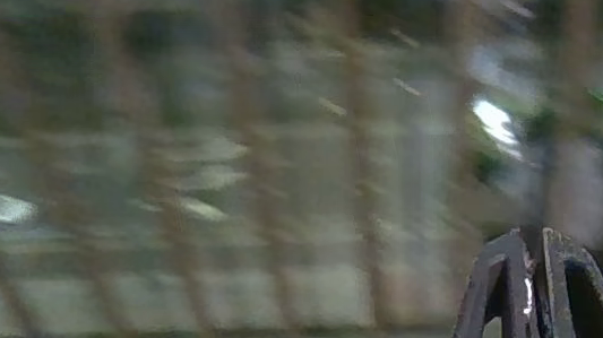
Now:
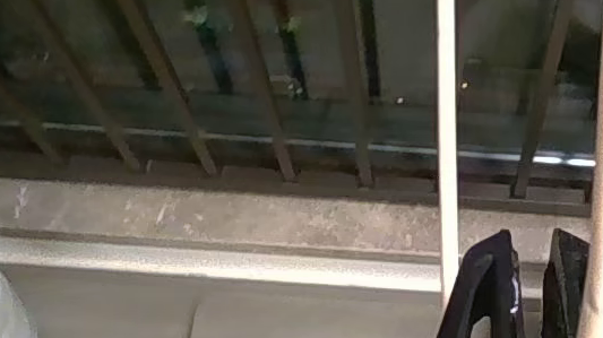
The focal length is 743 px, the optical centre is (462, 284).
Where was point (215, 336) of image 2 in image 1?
out of view
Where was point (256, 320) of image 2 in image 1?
out of view
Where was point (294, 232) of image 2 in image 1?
out of view
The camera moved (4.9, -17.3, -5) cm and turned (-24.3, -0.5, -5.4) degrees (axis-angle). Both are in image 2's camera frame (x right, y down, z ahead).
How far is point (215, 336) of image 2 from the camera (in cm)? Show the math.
Same point in image 1: out of view, so can't triangulate
Depth by eye ~ 145.7 cm
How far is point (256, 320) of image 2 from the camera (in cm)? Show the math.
Same point in image 1: out of view, so can't triangulate
Depth by eye ~ 147.1 cm
